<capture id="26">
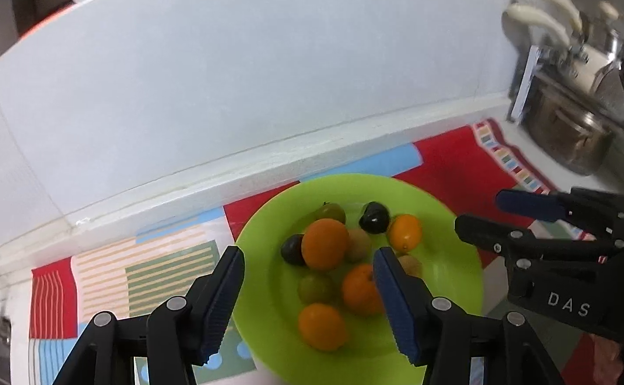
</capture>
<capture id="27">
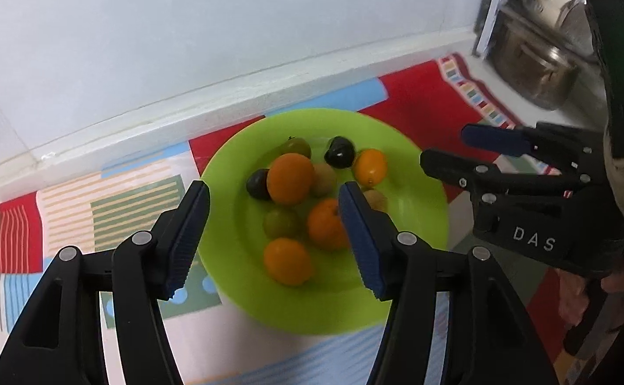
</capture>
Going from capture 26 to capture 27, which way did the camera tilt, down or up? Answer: down
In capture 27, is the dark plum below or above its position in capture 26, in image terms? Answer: above
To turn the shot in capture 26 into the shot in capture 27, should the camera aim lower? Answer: yes
